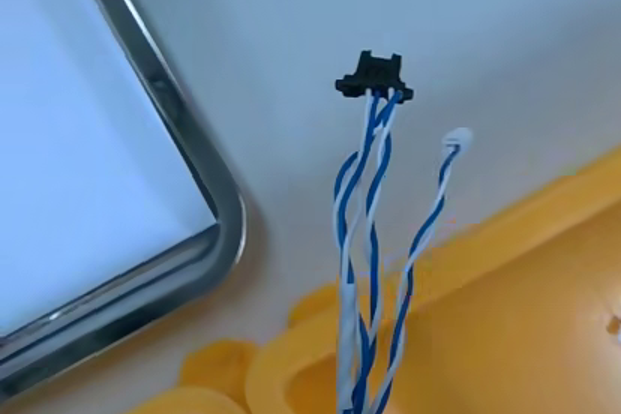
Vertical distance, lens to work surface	285 mm
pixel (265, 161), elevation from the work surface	0 mm
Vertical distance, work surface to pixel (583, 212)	65 mm
